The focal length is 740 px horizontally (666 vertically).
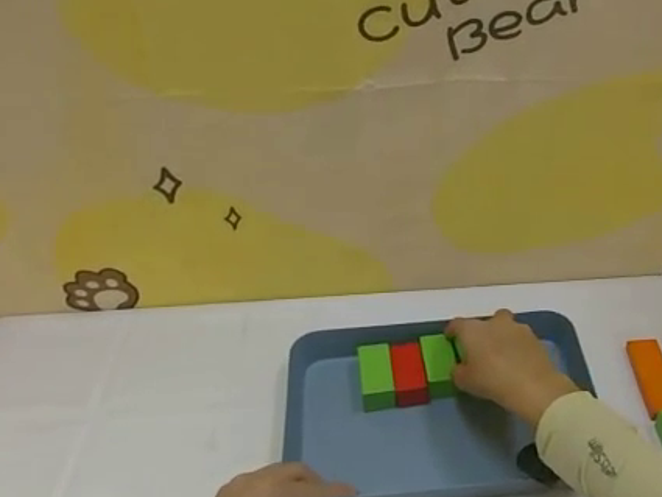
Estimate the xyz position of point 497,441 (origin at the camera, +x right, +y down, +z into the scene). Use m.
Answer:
(0.145, 0.187, 0.637)

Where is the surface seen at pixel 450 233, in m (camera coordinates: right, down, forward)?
(0.120, -0.017, 0.732)

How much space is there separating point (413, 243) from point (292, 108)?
0.660 feet

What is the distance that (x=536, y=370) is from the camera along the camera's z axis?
1.777 ft

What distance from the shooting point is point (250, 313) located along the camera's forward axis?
0.80 metres

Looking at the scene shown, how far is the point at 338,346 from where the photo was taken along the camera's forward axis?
2.392 feet

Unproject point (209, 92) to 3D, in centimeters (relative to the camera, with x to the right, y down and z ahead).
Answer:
(-10.0, -14.6, 63.3)

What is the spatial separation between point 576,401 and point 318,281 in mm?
354

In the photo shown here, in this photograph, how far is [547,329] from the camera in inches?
25.90

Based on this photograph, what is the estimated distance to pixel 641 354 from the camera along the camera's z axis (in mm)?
685

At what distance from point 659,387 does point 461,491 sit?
8.51 inches

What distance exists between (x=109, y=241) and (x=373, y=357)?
0.961 ft

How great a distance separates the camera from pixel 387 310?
744 millimetres

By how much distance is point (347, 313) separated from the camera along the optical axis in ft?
2.47

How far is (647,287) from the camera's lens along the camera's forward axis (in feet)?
2.51

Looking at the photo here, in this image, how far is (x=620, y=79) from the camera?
612 mm
